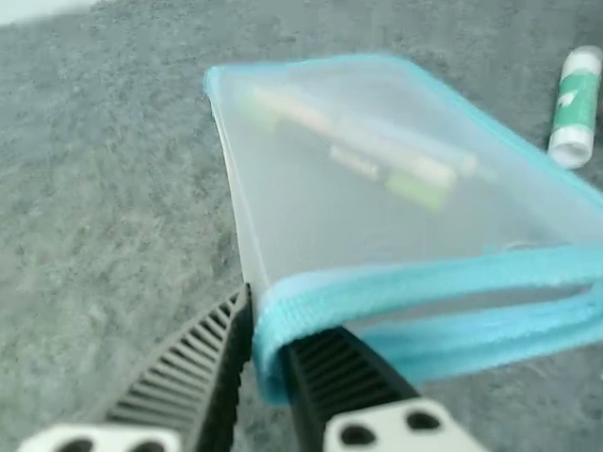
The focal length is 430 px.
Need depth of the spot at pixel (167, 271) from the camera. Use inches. roughly 6.8 inches
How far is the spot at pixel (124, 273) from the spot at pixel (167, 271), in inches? roughly 0.7 inches
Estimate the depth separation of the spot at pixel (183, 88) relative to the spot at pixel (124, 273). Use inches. roughly 2.5 inches
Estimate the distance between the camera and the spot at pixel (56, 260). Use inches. roughly 6.9 inches
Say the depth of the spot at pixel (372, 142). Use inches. roughly 7.4 inches
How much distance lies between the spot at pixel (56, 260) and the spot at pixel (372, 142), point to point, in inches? roughly 5.6 inches
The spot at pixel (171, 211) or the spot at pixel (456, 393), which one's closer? the spot at pixel (456, 393)
